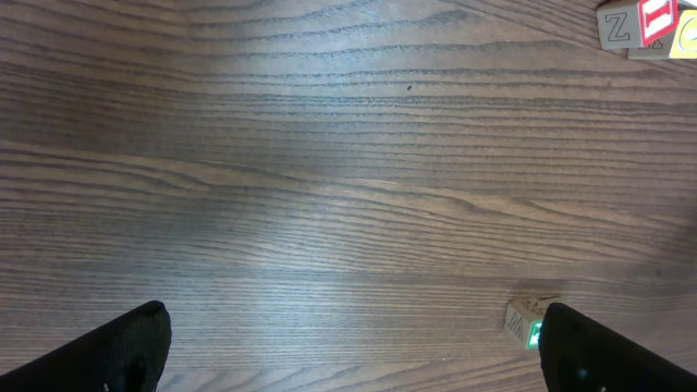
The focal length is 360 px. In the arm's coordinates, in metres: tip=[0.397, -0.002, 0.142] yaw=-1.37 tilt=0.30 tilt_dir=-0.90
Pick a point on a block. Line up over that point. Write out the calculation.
Block: at (635, 21)
Spot straight below the gripper: (288, 178)
Gap right in the picture ≈ 0.225 m
Gap up in the picture ≈ 0.101 m
Picture right, in the arm's axes = (cos(yaw), sin(yaw)) = (cos(-1.37), sin(-1.37)) = (0.199, -0.980)
Picture up, in the arm's axes = (-sin(yaw), cos(yaw)) = (0.980, 0.199)
Move = gap right · picture right + gap up · picture up = 0.225 · (0.199, -0.980) + 0.101 · (0.980, 0.199) = (0.144, -0.200) m
Goal = tip + move = (0.397, -0.002) + (0.144, -0.200) = (0.541, -0.202) m
Distance to move = √(0.144² + (-0.200)²) = 0.246 m
Lined up before moving (within 0.02 m)? 0.246 ≥ 0.02, so no
